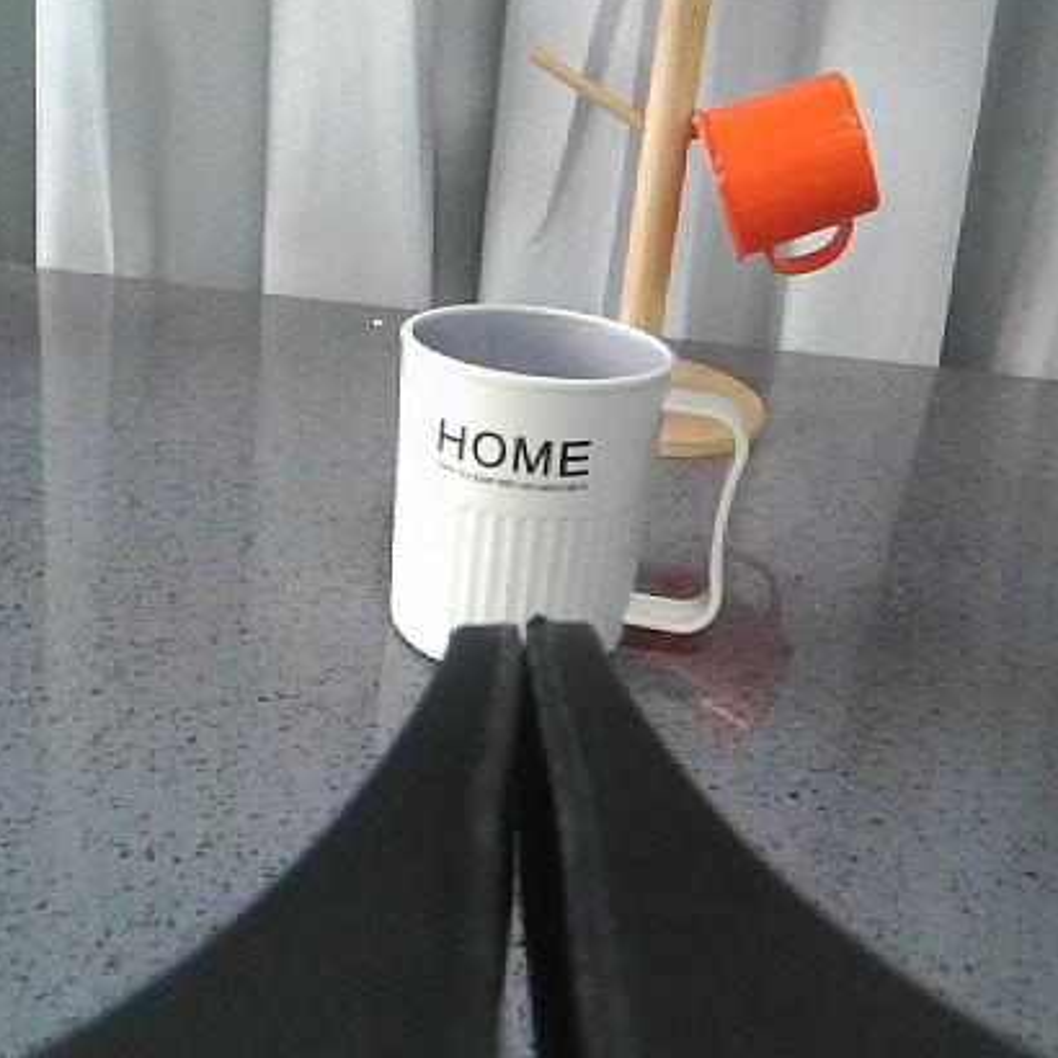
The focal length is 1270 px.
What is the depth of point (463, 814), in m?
0.080
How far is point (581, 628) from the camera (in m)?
0.113
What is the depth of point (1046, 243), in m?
0.746
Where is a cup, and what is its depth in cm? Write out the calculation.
Position in the image: (788, 153)
Edge pixels: (722, 201), (869, 155)
Size in the image = sqrt((869 - 722)^2 + (201 - 155)^2) = 154 px
Physical size ≈ 6.8 cm
Distance from the camera = focal length * physical size / size in the image = 1270 * 6.8 / 154 = 56.1 cm
